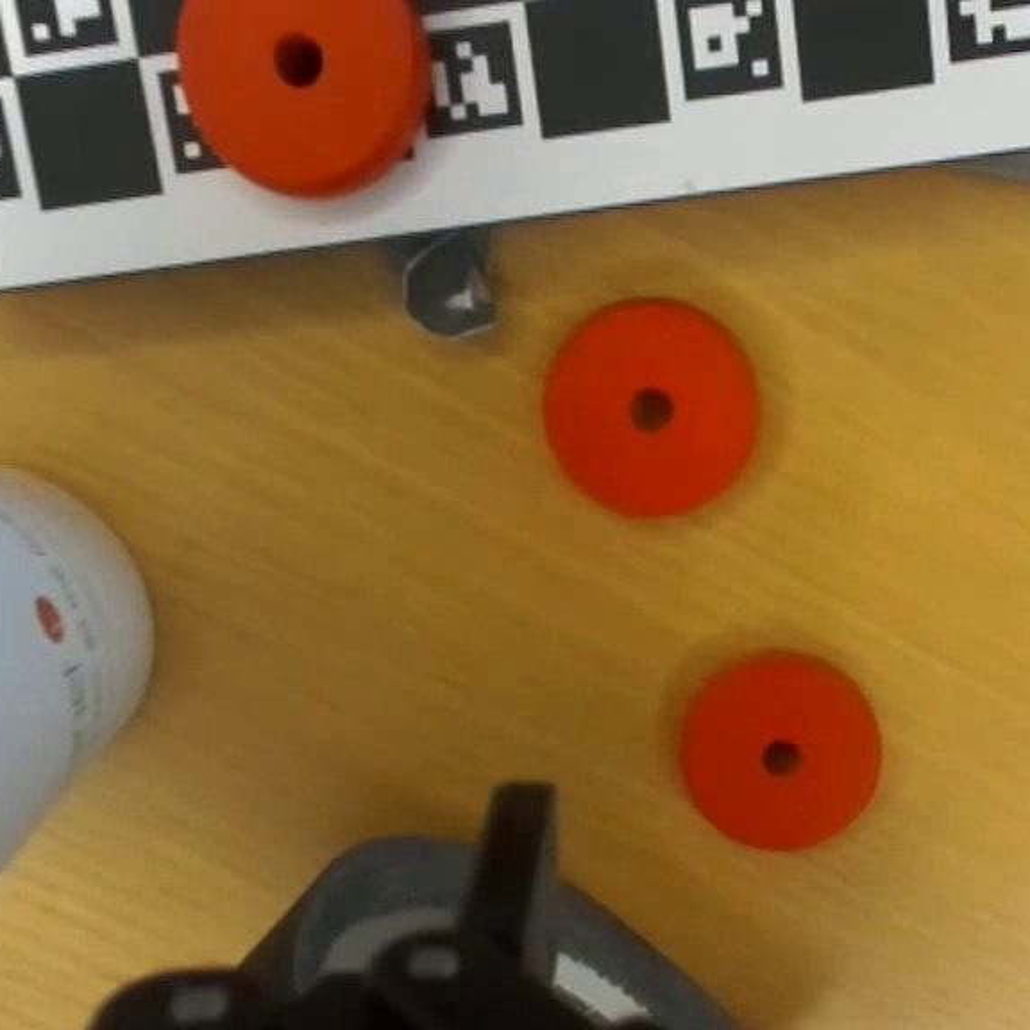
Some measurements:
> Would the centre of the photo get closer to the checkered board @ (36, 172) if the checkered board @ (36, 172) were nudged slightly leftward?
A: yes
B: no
B
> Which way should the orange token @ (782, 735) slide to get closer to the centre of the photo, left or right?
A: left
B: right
A
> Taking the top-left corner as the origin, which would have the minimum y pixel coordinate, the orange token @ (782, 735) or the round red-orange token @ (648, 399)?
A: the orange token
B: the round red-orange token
B
